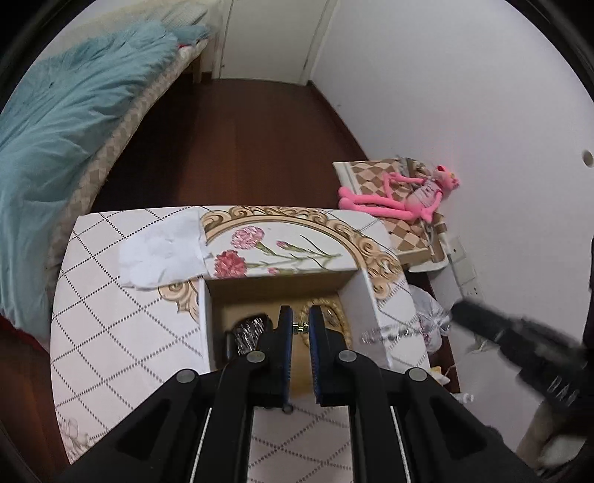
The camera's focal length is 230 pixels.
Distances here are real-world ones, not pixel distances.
Prompt: how far away is the point at (x=286, y=108) from the point at (x=430, y=172)
Response: I'd say 121.9 centimeters.

Prompt: What's the depth of the point at (x=287, y=264) in this frame?
Response: It's 31.5 centimeters away.

Prompt: Which one's further back, the point at (x=430, y=172) or the point at (x=223, y=95)?
Response: Probably the point at (x=223, y=95).

Prompt: Find the real distance, not the image one, between the point at (x=239, y=294) and the point at (x=320, y=122).
Response: It's about 159.1 centimeters.

Prompt: How much is the distance from the point at (x=223, y=95) to the point at (x=185, y=344)?
Response: Just about 182.8 centimeters.

Prompt: closest to cam between the point at (x=320, y=122) and the point at (x=239, y=294)?
Response: It's the point at (x=239, y=294).

Prompt: Tell me if the point at (x=286, y=108) is farther away than the point at (x=185, y=344). Write 1 for yes and 0 for no.
Response: 1

